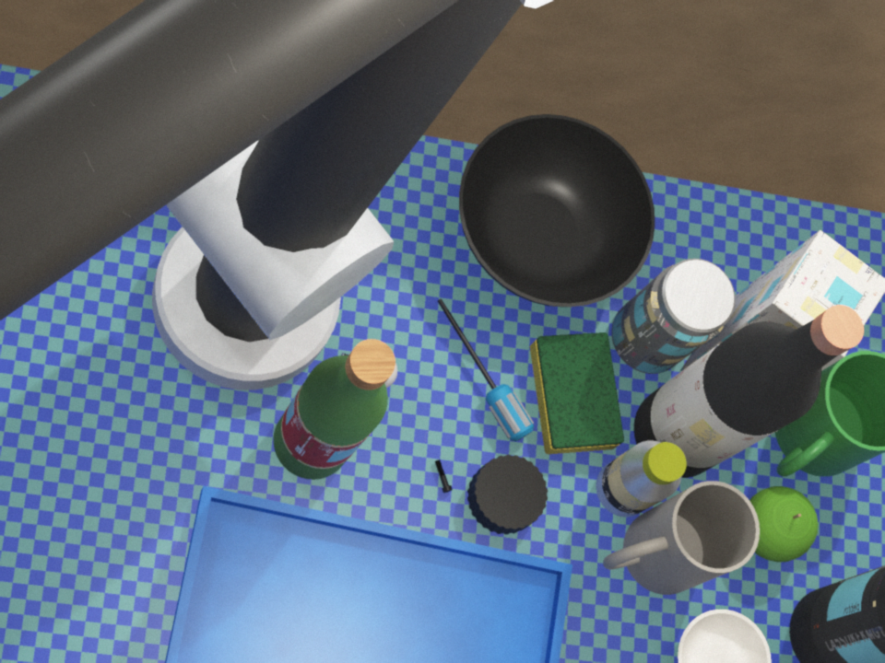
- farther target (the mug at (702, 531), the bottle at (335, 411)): the mug
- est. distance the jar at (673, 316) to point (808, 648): 0.29 metres
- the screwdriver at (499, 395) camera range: 1.42 metres
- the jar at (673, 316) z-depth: 1.37 metres
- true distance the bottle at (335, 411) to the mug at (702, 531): 0.36 metres
